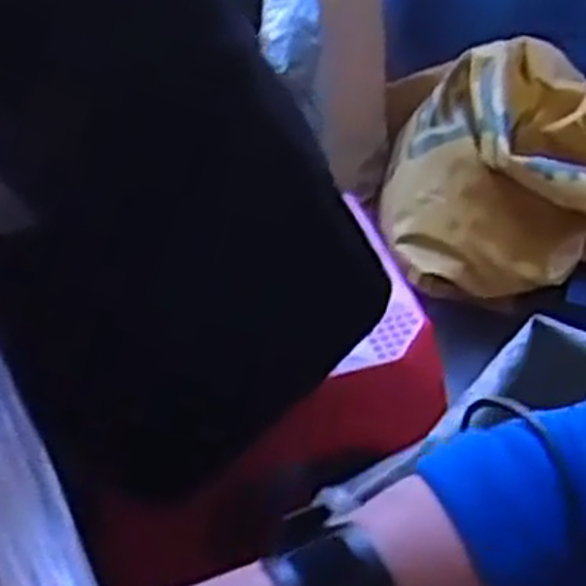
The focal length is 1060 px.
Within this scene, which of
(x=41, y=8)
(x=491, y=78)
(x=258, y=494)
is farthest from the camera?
(x=491, y=78)

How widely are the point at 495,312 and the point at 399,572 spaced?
4.179ft

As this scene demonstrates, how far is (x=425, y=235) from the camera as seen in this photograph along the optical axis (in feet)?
5.248

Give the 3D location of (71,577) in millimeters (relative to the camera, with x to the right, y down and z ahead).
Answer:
(-99, 129, 498)

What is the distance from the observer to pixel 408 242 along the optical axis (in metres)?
1.608

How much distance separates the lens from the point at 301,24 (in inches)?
44.45

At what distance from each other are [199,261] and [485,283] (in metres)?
0.964

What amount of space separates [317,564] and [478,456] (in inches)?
2.90

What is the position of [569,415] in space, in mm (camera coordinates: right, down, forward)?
(104, 46, 392)

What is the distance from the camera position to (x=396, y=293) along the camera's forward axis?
0.942m

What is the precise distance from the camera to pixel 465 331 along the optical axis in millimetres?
1587

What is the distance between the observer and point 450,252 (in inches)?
62.91

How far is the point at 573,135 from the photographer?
1.476 meters

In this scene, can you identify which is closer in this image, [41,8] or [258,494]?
[41,8]

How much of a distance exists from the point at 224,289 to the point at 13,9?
219mm

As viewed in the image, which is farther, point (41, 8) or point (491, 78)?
point (491, 78)

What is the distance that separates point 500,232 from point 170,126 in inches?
40.17

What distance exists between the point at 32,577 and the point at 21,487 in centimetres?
5.9

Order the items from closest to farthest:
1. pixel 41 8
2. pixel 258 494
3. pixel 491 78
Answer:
pixel 41 8 → pixel 258 494 → pixel 491 78

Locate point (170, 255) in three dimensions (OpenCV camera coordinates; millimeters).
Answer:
(-78, -24, 699)

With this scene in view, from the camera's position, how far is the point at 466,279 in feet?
5.251

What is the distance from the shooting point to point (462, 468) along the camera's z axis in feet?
1.254
